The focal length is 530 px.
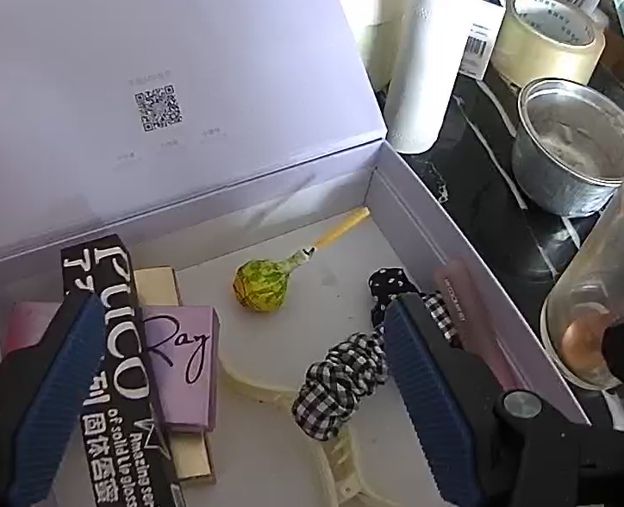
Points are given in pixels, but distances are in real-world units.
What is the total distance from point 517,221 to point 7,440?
32.2cm

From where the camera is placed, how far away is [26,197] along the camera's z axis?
0.213 metres

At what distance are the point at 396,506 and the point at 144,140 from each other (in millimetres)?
202

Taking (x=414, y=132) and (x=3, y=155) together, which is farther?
(x=414, y=132)

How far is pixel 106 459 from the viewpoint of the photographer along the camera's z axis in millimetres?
158

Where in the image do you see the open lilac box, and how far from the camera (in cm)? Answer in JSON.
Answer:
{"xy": [423, 220], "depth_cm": 26.8}

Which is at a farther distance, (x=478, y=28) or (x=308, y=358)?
(x=478, y=28)

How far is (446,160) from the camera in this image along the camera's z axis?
355mm

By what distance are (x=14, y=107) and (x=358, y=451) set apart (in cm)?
22.0

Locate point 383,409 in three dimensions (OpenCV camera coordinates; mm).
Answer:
(36, 77, 253)

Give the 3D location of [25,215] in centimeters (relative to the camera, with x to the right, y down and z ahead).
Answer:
(-12.8, -1.4, 21.3)

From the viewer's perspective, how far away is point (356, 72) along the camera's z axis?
0.875 feet

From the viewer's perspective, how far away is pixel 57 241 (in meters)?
0.220

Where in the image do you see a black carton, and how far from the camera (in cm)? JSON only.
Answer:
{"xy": [124, 388], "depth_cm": 17.2}

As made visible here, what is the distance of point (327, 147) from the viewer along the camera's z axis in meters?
0.262

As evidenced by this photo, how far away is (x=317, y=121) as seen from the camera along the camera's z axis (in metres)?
0.259

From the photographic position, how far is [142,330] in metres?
0.197

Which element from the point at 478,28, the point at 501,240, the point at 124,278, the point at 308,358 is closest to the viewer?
the point at 124,278

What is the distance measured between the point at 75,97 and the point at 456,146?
25.7 cm
